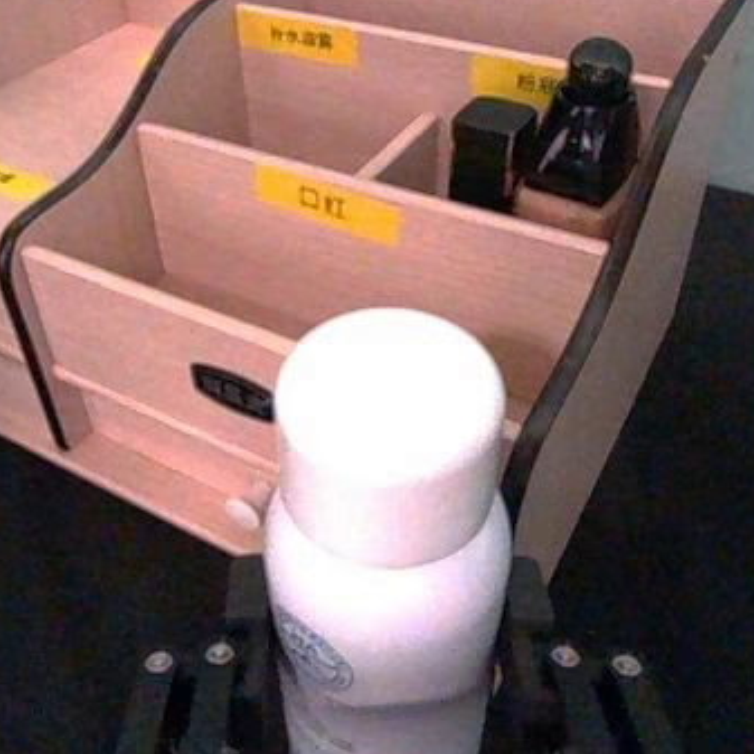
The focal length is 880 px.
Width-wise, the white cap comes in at 3.1 cm.
